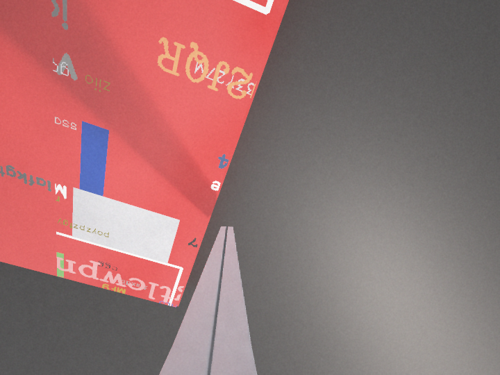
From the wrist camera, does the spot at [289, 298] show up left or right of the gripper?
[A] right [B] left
[A] right
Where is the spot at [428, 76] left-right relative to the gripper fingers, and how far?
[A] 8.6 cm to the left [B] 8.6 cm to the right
[B] 8.6 cm to the right
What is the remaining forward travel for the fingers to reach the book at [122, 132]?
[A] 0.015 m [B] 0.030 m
[A] 0.015 m
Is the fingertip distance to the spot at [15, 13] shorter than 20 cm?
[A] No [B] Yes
[B] Yes
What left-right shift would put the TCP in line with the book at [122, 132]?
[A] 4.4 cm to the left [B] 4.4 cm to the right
[A] 4.4 cm to the left
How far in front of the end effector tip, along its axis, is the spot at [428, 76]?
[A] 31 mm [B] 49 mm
[A] 31 mm
